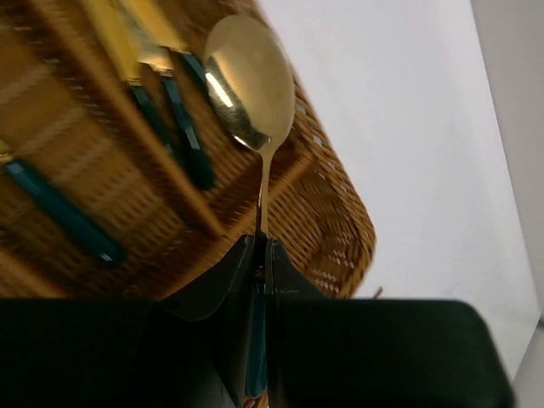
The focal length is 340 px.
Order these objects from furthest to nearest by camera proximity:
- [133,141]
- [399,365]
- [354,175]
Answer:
[354,175], [133,141], [399,365]

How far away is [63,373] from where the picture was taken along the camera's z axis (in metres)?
0.029

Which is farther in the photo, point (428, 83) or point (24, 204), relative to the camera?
point (428, 83)

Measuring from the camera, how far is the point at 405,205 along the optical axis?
1.365ft

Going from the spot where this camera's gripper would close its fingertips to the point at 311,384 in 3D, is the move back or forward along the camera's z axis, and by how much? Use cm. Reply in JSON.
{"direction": "back", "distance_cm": 11.8}

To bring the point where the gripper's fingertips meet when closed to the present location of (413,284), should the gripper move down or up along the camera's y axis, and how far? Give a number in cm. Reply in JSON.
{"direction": "down", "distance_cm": 8.8}

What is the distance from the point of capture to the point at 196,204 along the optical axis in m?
0.196

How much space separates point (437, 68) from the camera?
426mm

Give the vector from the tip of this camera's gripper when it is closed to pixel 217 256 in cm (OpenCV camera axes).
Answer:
(-2.8, 1.3, 5.5)

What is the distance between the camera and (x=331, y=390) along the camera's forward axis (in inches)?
1.13

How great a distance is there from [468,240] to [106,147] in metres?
0.538

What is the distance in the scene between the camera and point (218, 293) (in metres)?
0.084

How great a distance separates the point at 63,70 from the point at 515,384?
22.7 centimetres

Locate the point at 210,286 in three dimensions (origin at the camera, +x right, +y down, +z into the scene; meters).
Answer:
(-0.016, 0.021, 0.089)

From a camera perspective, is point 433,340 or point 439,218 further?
point 439,218

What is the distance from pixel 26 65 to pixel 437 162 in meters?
0.449

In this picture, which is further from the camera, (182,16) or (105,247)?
(182,16)

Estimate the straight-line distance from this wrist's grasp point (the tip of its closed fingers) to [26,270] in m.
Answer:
0.107

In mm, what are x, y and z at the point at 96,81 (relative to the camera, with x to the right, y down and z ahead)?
(-84, -60, 159)

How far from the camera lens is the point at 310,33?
30.0 centimetres

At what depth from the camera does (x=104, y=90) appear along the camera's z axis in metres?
0.161

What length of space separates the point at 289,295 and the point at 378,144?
32.5 cm

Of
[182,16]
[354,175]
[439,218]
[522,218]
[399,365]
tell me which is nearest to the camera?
[399,365]

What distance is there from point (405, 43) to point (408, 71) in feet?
0.102

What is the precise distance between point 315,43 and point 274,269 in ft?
0.874

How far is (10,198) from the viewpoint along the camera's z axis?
0.184 m

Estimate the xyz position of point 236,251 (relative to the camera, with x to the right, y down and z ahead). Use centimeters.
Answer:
(-1.3, 1.6, 12.3)
